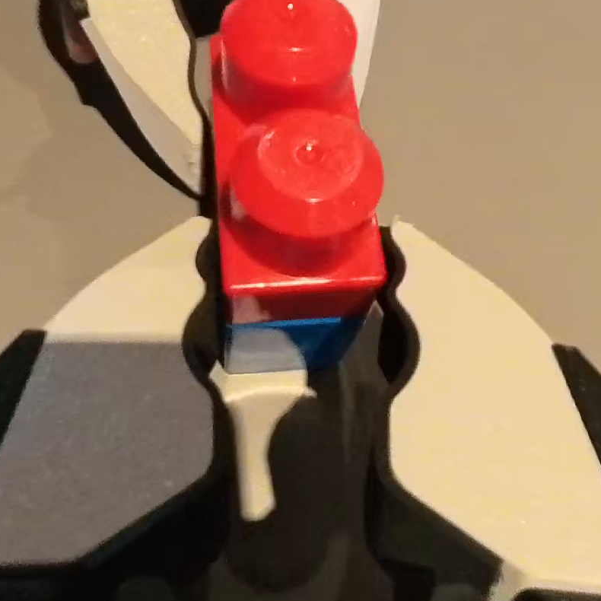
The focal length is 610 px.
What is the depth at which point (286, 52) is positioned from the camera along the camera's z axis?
11.1 centimetres

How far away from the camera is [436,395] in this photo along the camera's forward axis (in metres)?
0.08

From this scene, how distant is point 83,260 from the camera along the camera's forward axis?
6.81 inches

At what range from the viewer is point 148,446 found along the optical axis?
7.4 centimetres

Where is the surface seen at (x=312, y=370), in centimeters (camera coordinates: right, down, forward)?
(0.3, 1.9, 16.8)

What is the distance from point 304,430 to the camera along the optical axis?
16.2cm

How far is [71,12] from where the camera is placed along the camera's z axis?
189 millimetres

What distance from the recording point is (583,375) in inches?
3.37

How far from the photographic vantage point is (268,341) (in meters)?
0.14

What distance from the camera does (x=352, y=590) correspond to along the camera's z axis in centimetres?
15.0
